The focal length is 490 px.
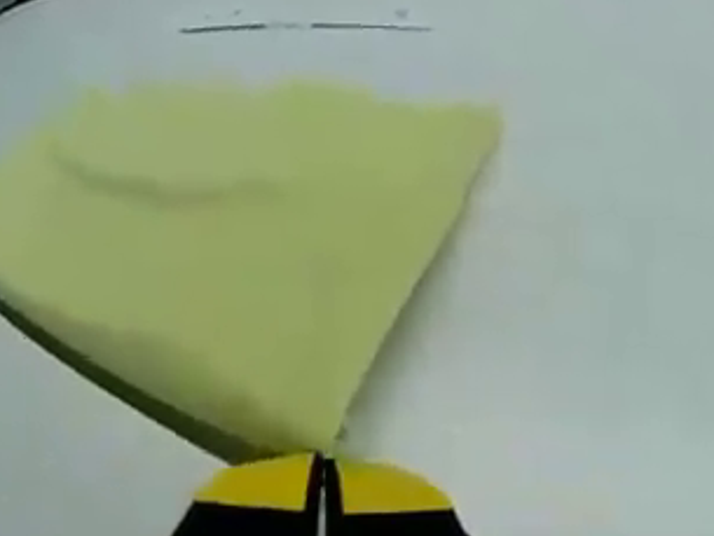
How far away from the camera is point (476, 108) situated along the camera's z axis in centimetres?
27.0

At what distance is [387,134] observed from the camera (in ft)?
0.759

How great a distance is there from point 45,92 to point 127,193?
0.350 metres

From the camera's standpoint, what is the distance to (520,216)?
8.16 inches

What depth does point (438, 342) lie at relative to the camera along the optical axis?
0.169 meters

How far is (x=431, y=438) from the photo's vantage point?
0.144 meters

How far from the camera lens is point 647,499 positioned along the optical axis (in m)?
0.117

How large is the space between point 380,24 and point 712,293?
1.157 feet

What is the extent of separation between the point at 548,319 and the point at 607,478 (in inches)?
2.46

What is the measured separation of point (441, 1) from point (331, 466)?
0.458 m

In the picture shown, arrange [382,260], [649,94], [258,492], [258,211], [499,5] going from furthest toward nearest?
[499,5]
[649,94]
[258,211]
[382,260]
[258,492]

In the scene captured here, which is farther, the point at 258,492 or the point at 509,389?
the point at 509,389

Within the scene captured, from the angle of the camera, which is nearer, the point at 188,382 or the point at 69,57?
the point at 188,382

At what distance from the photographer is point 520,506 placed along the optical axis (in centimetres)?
12.4

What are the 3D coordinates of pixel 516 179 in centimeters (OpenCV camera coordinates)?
(7.7, -4.1, 22.6)

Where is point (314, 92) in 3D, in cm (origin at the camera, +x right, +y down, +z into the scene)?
(-2.6, -11.4, 30.7)

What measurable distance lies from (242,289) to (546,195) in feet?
0.463

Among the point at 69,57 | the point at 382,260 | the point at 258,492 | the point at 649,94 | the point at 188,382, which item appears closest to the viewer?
the point at 258,492

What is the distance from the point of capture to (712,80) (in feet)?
0.906

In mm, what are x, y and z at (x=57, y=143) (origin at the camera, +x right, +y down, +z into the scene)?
(-223, -90, 311)

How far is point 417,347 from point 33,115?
0.447m

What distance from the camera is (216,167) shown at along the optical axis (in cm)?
22.7

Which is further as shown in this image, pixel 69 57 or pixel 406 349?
pixel 69 57
